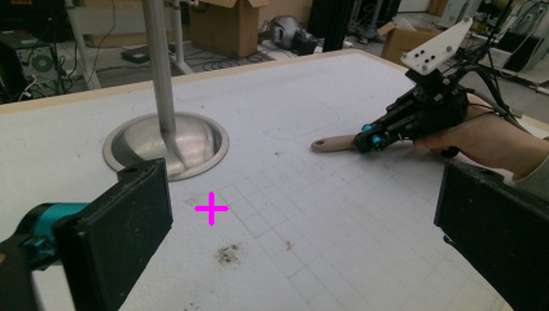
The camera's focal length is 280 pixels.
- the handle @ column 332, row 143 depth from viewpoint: 0.379 meters
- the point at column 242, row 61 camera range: 2.331 meters
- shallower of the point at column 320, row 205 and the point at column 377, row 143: the point at column 320, row 205
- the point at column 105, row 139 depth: 0.349 meters
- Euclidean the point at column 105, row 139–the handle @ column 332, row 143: 0.290 meters
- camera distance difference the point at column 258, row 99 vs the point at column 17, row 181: 0.200 meters
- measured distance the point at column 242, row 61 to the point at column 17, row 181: 2.204 meters
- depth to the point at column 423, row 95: 0.343 meters
